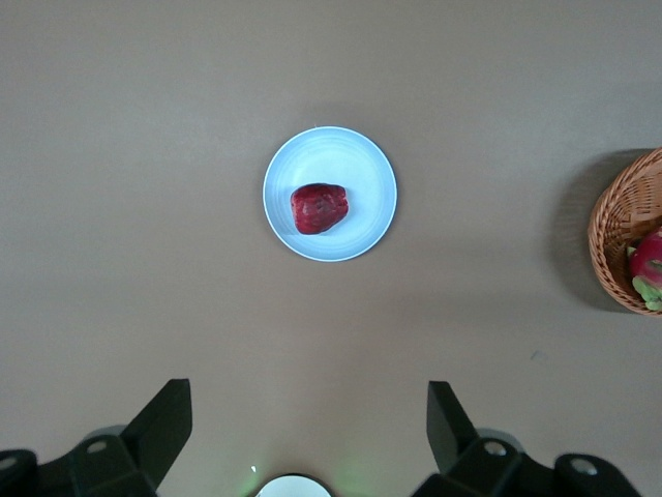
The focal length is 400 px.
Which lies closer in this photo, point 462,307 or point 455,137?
point 455,137

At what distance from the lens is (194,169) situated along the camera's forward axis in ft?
2.02

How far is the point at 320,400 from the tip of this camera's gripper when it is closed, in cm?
54.2

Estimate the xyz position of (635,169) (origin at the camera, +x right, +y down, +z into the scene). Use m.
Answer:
(0.400, -0.111, 0.527)

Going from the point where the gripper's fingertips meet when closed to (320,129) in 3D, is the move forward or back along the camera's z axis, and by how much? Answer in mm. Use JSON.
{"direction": "forward", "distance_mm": 416}

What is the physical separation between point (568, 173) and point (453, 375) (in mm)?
360

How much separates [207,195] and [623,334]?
2.275 ft

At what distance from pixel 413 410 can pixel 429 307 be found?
0.18 metres

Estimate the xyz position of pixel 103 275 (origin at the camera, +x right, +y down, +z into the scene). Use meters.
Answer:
(-0.377, 0.038, 0.652)

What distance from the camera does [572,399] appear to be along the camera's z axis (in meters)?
0.65

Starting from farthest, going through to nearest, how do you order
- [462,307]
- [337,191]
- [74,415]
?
[74,415]
[462,307]
[337,191]

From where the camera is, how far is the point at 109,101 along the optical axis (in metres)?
0.60

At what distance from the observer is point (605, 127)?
0.58m

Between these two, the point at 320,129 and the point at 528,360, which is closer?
the point at 320,129

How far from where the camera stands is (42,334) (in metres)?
0.68

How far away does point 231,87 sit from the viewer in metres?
0.59

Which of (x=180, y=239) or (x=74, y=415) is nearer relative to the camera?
(x=180, y=239)

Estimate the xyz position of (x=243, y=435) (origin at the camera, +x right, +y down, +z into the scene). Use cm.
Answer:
(-15.7, 31.6, 69.1)

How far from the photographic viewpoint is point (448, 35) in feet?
1.86

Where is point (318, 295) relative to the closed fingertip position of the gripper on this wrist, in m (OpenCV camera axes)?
(-0.016, 0.006, 0.479)

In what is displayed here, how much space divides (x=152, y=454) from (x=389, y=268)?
53.2cm

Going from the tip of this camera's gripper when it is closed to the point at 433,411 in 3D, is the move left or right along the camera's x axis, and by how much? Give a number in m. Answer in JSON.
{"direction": "right", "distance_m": 0.045}

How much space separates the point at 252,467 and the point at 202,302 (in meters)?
0.31

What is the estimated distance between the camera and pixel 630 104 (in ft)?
1.88

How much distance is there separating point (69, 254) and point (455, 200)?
0.62 meters

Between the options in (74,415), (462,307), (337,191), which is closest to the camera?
(337,191)

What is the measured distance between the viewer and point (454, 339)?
64.5cm
